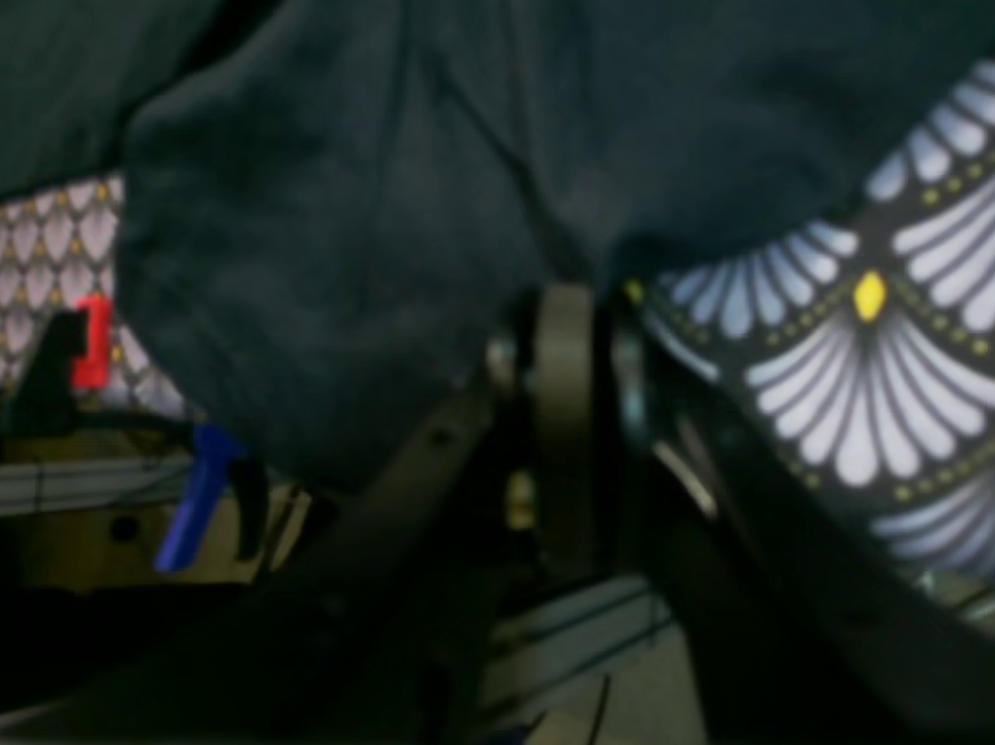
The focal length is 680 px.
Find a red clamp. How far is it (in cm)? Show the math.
Position in the image: (91, 368)
Edges: (89, 390), (97, 296)
Apparent size = √((97 − 89)² + (390 − 296)²) = 94 px
Actual size ≈ 3.4 cm
Depth = focal length × actual size ÷ apparent size = 680 × 3.4 ÷ 94 = 24.6 cm
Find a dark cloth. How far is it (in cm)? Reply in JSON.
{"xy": [477, 118], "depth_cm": 12.9}
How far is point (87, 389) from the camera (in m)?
0.246
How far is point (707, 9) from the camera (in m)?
0.108
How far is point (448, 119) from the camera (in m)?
0.133
